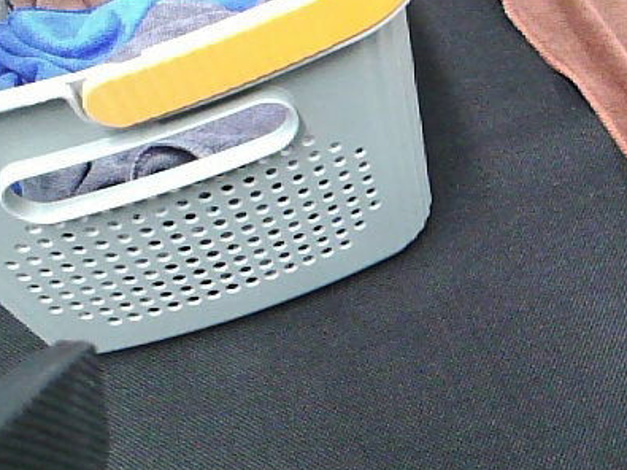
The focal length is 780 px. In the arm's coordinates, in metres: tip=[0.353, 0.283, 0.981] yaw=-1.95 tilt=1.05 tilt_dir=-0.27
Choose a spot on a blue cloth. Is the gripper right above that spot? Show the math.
Blue cloth: pixel (105, 18)
Spot straight below the gripper: below the image
Error right in the image ≈ -0.202 m
Error up in the image ≈ 0.335 m
Image right, in the arm's axes = (cos(yaw), sin(yaw)) = (cos(-1.95), sin(-1.95)) = (-0.370, -0.929)
Image up, in the arm's axes = (-sin(yaw), cos(yaw)) = (0.929, -0.370)
Move = error right × image right + error up × image up = -0.202 × (-0.370, -0.929) + 0.335 × (0.929, -0.370) = (0.386, 0.064) m
Target = tip + move = (0.353, 0.283) + (0.386, 0.064) = (0.739, 0.347) m
Length of the move = √(0.386² + 0.064²) = 0.391 m
Lined up (within 0.02 m)? 0.391 ≥ 0.02, so no
